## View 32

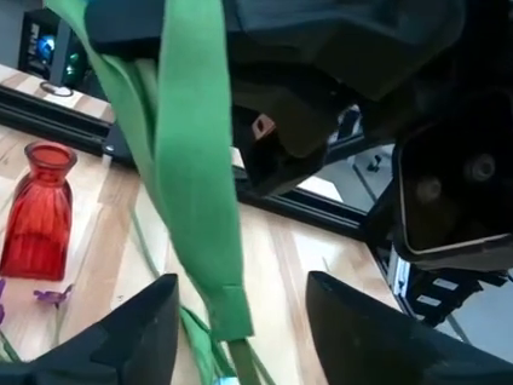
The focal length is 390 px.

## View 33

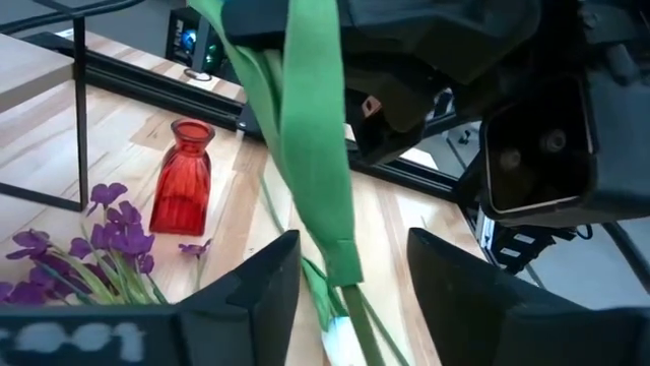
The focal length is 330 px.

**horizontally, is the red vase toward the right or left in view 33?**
left

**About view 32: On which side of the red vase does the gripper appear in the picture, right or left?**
right

